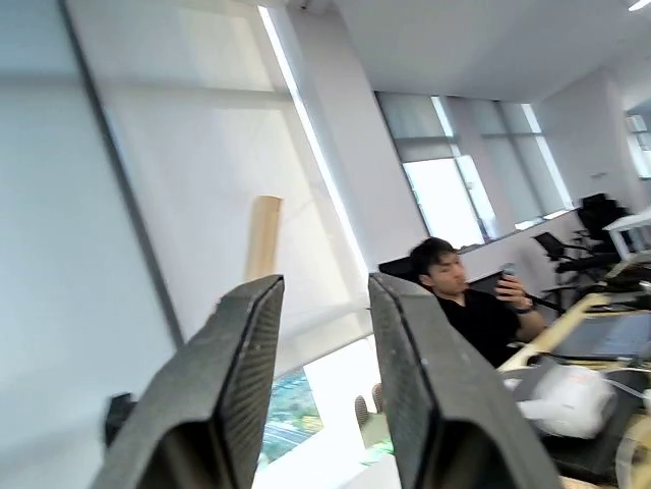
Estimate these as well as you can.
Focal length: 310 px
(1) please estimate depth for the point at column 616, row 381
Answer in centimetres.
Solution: 64.8 centimetres
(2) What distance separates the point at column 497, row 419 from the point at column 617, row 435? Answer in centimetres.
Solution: 70.3 centimetres
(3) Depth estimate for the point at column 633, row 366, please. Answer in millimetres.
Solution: 698 millimetres
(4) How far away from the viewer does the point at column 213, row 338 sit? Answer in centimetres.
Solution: 6.5 centimetres
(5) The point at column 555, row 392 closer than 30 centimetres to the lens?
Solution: no
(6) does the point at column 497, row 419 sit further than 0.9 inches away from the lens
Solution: yes
